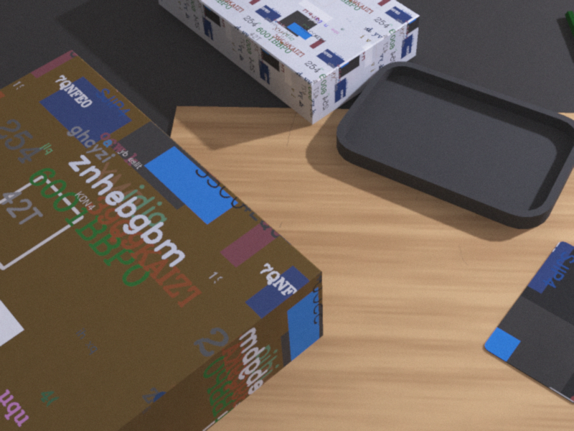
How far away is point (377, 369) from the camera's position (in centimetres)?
44.0

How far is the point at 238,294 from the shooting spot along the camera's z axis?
0.398 m

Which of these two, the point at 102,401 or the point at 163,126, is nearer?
the point at 102,401

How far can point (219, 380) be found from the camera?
1.308ft

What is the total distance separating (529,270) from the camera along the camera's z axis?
47.3cm

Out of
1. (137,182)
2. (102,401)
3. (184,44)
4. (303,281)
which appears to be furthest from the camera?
(184,44)

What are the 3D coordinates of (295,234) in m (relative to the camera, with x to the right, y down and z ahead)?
(0.005, 0.011, 0.495)

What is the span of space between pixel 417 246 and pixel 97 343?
192 mm

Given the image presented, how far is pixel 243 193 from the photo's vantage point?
0.515 m

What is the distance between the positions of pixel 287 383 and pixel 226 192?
102 millimetres

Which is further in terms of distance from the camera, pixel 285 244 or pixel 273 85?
pixel 273 85

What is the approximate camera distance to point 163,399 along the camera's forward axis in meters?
0.372

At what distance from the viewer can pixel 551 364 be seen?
436 mm

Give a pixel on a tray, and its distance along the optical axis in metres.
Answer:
(460,143), 0.529 metres

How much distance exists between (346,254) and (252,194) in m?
0.072

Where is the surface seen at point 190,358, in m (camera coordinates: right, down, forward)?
(-0.043, 0.063, 0.379)

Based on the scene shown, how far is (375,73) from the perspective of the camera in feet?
1.843

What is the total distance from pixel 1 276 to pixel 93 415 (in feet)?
0.298
